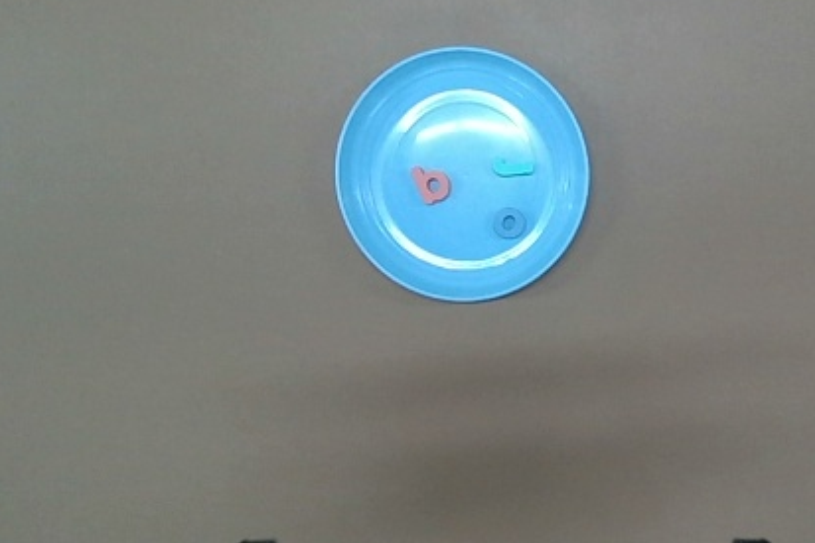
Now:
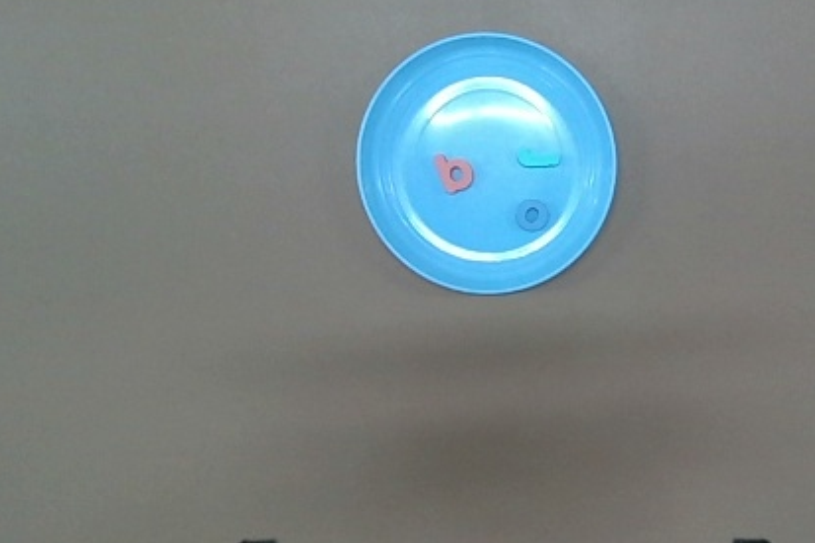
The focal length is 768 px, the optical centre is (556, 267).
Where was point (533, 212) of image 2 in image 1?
[510, 220]
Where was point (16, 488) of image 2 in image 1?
[14, 508]
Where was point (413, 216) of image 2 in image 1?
[392, 227]
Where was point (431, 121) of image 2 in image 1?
[407, 134]
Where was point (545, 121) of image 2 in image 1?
[519, 131]
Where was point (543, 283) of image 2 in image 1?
[523, 289]
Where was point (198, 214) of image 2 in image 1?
[184, 233]
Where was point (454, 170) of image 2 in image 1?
[431, 182]
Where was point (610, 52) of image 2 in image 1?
[579, 61]
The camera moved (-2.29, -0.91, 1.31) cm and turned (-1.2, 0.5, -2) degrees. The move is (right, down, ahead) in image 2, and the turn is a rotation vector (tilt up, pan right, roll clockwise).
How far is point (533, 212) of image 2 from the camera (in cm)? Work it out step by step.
Same point in image 1: (510, 220)
Lens distortion: small
With the camera's turn undone = (510, 220) rotated by (1.2, -0.5, 2) degrees = (505, 202)
Shift in x = 505 − 533 = -28 px
Pixels from centre = 505 − 556 = -51 px
Depth = (focal length × move right − pixels from centre × move ahead) ÷ shift = (768 × (-2.29) − (-51) × 1.31) ÷ (-28) = (-1758.72 − (-66.81)) ÷ (-28) = -1691.91 ÷ (-28) = 60.4 cm
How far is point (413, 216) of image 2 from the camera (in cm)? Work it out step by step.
Same point in image 1: (392, 227)
Lens distortion: small
With the camera's turn undone = (392, 227) rotated by (1.2, -0.5, 2) degrees = (387, 205)
Shift in x = 387 − 413 = -26 px
Pixels from centre = 387 − 556 = -169 px
Depth = (focal length × move right − pixels from centre × move ahead) ÷ shift = (768 × (-2.29) − (-169) × 1.31) ÷ (-26) = (-1758.72 − (-221.39)) ÷ (-26) = -1537.33 ÷ (-26) = 59.1 cm
